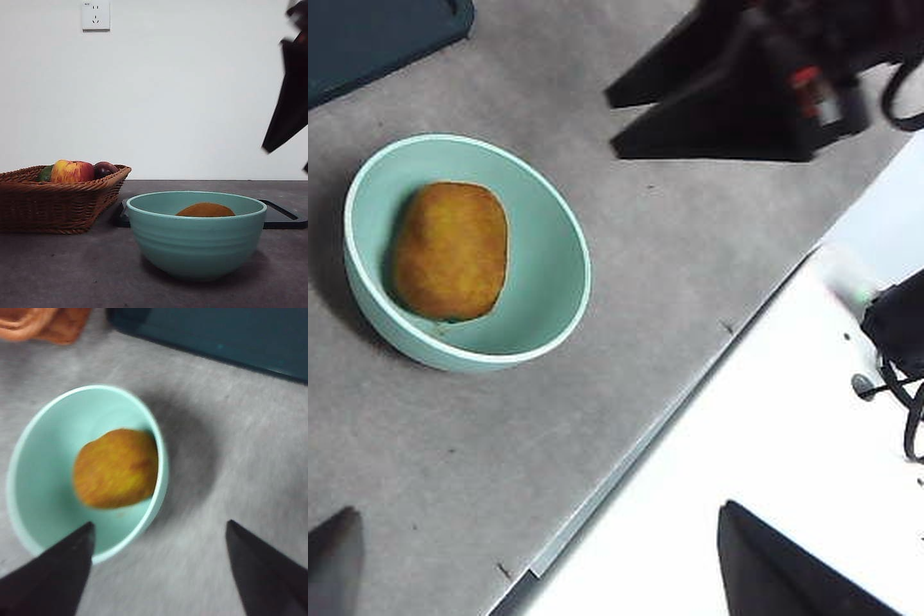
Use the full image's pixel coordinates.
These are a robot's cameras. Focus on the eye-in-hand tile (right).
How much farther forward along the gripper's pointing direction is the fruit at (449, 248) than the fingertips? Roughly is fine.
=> Close to 0.24 metres.
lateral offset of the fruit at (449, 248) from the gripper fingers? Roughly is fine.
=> Just about 0.04 metres to the left.
